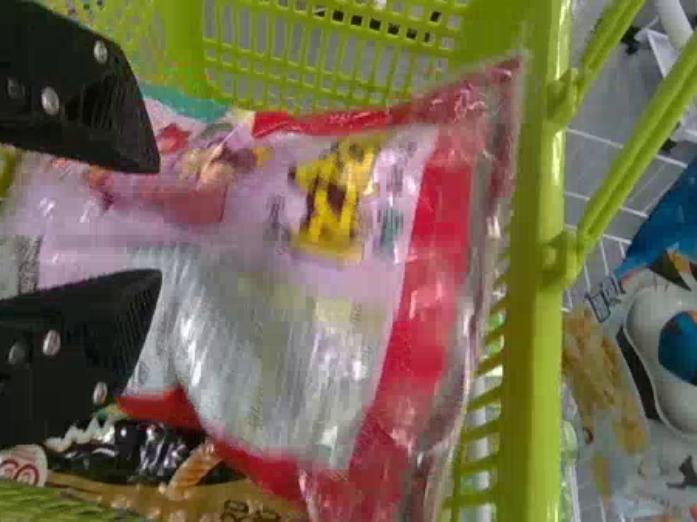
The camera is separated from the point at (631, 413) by 43.6 centimeters.
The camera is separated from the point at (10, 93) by 11.6 centimeters.
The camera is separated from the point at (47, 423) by 13.4 centimeters.
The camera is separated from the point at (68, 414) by 14.0 centimeters.
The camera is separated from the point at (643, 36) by 218.5 centimeters.
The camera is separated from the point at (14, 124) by 12.5 centimeters.
